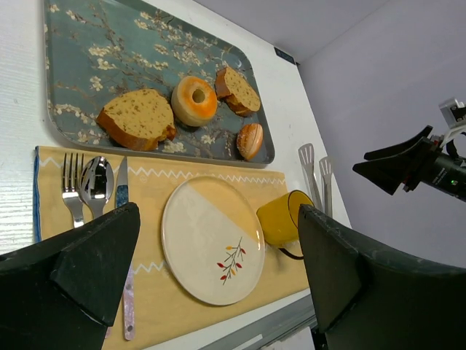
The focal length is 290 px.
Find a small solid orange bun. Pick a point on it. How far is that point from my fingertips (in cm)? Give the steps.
Where the fingertips would meet: pixel (217, 210), depth ≈ 14.9 cm
Small solid orange bun: pixel (193, 96), depth ≈ 51.5 cm
Forward = object depth - fingertip depth = 51.5 - 14.9 = 36.6 cm
Right of the fingertips ≈ -5.6 cm
Down from the fingertips ≈ -16.3 cm
Total distance = √(forward² + right² + down²) = √(36.6² + (-5.6)² + (-16.3)²) = 40.5 cm
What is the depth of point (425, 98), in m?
0.740
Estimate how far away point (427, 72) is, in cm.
73.8
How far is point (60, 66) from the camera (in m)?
0.387
